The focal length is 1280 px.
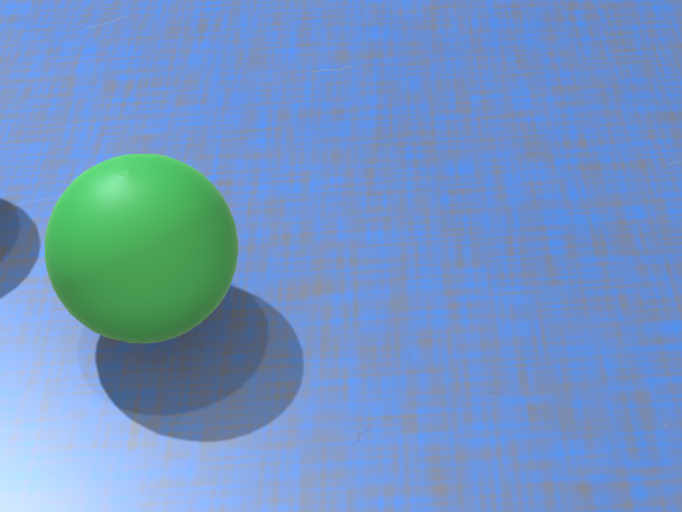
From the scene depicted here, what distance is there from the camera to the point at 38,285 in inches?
19.21

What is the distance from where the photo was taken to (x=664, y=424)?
408mm

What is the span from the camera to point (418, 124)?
544 mm

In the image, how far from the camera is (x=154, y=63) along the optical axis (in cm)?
60.0

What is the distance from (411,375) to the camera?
43.5 centimetres

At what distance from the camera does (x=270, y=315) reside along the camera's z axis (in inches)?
18.25

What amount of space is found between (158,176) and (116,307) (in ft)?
0.148

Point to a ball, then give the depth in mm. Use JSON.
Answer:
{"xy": [140, 248], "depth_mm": 415}

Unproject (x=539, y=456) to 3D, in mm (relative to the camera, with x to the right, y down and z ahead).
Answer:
(63, 63, 403)

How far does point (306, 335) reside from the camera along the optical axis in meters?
0.454

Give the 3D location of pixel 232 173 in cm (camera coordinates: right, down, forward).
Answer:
(-4.5, -3.4, 53.0)

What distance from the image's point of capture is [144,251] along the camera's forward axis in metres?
0.415
